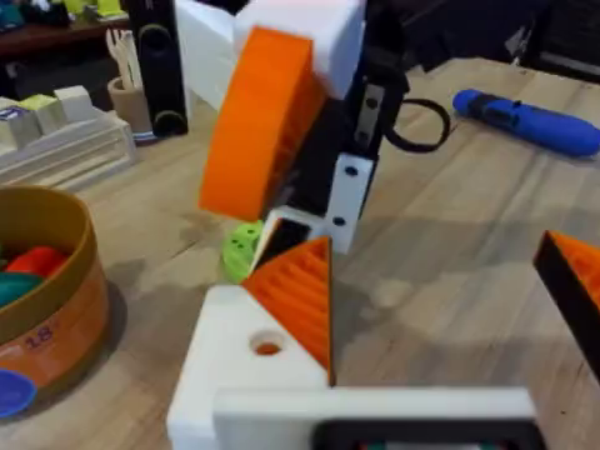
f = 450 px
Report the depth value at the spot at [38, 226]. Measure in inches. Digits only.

13.9

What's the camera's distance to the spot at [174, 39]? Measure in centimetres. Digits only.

29.0

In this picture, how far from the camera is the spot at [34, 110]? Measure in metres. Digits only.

0.487

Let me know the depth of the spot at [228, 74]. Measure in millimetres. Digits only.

262

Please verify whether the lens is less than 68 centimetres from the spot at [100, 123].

yes

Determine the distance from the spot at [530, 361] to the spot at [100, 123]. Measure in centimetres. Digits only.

49.3

